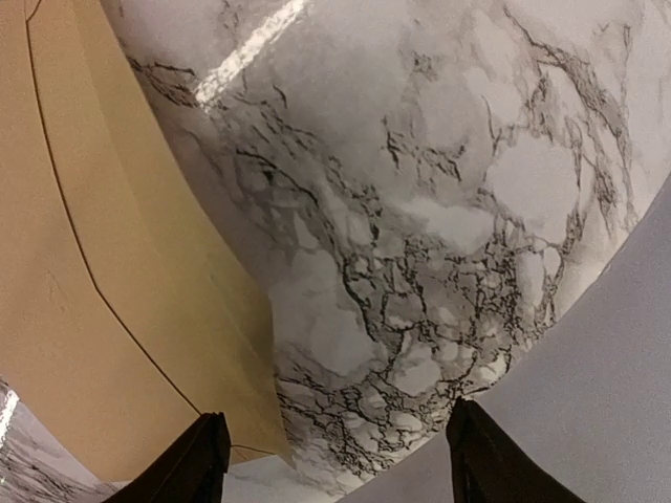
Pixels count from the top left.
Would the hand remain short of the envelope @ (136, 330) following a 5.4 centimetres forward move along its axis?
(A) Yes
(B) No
(B)
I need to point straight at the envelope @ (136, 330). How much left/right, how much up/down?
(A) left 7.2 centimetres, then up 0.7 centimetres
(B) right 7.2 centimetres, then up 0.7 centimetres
(A)
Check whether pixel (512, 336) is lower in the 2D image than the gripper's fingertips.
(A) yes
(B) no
(B)
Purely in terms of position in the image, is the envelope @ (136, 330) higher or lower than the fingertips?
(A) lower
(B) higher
(B)
